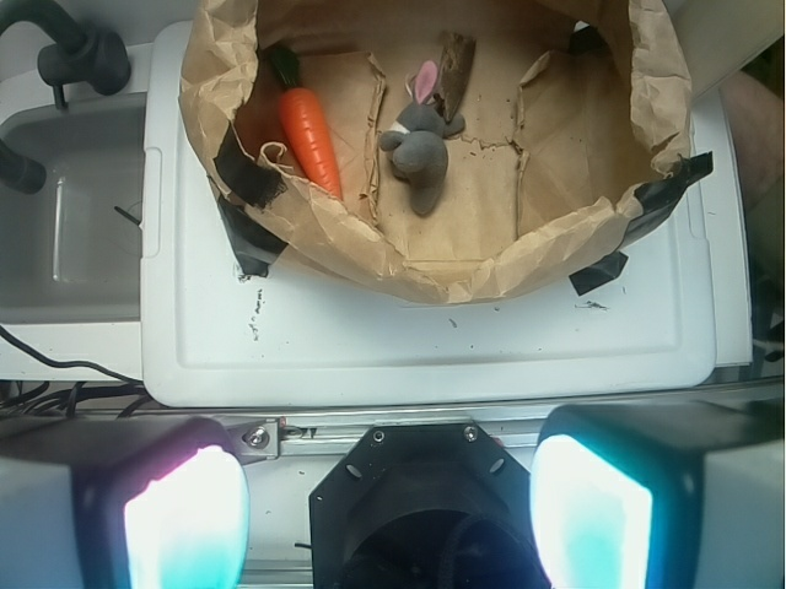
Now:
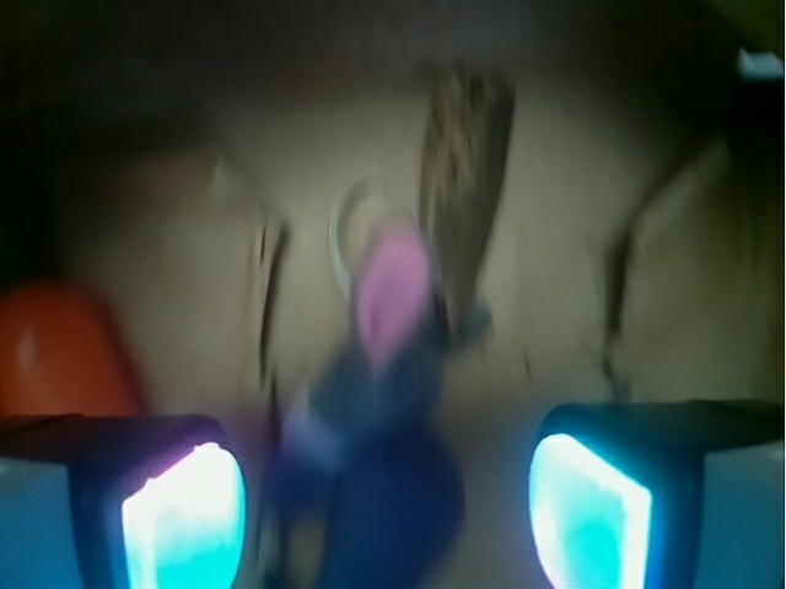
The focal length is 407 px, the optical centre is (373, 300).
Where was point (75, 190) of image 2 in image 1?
[309, 68]
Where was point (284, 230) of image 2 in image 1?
[386, 86]
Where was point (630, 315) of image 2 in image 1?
[525, 126]
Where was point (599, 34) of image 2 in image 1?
[509, 19]
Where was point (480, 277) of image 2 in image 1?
[461, 108]
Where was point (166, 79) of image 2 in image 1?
[348, 31]
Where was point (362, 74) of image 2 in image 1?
[418, 33]
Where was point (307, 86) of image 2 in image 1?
[398, 37]
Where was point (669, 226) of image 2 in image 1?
[542, 92]
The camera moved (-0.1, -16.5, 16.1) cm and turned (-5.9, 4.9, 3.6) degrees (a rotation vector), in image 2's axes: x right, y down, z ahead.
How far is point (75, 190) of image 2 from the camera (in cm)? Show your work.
Same point in image 1: (309, 68)
Lens distortion: too large to triangulate
Depth by eye: about 10.5 cm
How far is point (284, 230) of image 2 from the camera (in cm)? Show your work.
Same point in image 1: (386, 86)
Lens distortion: small
Corrected for the turn = (386, 86) rotated by (5.9, -4.9, -3.6) degrees = (335, 29)
Disparity in y = 29 - 230 = -201 px
Pixels from centre = 29 - 300 = -271 px
Depth = (focal length * move down - pixels from centre * move ahead) / disparity = (407 * (-16.5) - (-271) * 16.1) / (-201) = (-6715.5 - (-4363.1)) / (-201) = -2352.4 / (-201) = 11.7 cm
